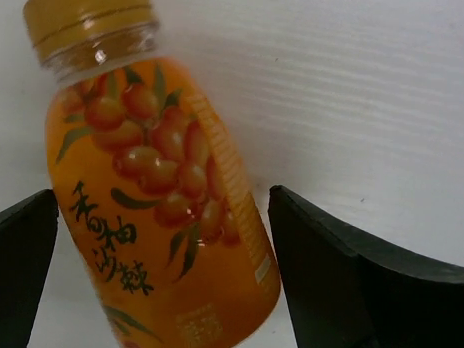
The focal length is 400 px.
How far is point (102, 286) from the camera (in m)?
0.111
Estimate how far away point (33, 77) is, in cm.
15.8
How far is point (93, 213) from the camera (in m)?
0.106
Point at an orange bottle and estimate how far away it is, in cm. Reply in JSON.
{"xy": [158, 207], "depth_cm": 10.1}
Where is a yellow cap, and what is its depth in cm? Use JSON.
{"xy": [91, 4], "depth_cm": 11.3}
